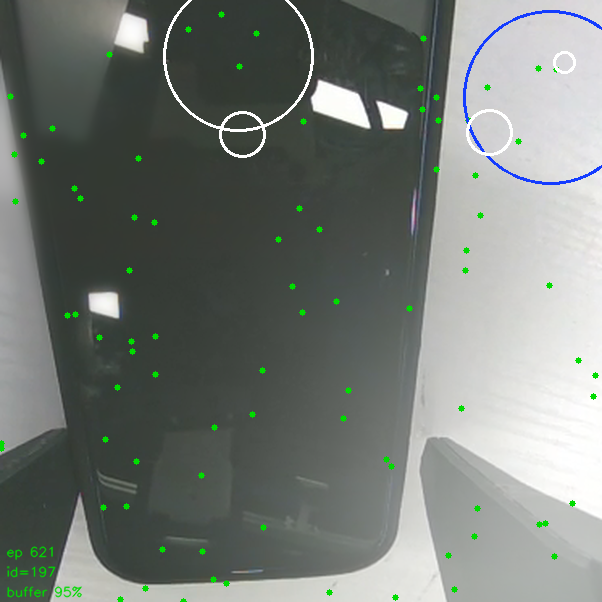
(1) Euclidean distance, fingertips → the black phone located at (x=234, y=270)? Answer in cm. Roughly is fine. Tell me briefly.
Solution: I'd put it at 4 cm.
